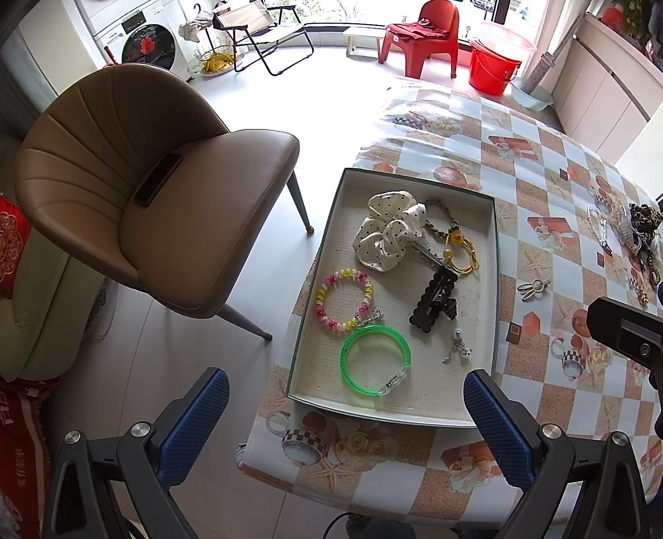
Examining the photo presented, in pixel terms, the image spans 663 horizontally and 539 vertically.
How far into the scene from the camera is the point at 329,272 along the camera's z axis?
334 millimetres

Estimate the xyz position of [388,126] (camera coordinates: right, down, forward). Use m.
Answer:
(0.096, -0.249, 0.436)

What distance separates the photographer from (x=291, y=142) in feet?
2.039

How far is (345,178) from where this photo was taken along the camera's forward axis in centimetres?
36.2

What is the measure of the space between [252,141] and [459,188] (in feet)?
1.669

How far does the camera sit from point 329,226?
329 mm

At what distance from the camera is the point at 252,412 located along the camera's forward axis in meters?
0.800

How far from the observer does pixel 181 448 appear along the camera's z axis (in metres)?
0.066

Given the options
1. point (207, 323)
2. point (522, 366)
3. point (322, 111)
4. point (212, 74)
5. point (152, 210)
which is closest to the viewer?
point (522, 366)

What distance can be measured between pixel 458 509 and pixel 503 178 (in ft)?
1.563

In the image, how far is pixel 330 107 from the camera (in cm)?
132.3

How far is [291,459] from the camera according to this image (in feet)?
0.826

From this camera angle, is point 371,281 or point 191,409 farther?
point 371,281

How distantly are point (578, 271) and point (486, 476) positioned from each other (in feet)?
1.072

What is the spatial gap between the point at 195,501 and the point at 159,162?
1.129 metres

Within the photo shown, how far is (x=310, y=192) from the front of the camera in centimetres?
111.2

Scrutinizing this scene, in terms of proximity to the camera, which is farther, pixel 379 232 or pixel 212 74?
pixel 212 74

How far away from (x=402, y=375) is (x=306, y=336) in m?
0.111

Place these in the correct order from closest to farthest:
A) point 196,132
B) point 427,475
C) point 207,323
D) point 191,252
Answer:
point 427,475 < point 191,252 < point 196,132 < point 207,323

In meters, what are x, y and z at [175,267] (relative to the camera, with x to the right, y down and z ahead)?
(-0.315, -0.008, 0.505)

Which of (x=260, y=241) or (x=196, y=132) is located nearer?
(x=196, y=132)

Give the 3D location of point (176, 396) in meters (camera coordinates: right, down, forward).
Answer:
(-0.568, 0.443, 0.825)

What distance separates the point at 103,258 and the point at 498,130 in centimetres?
81.6
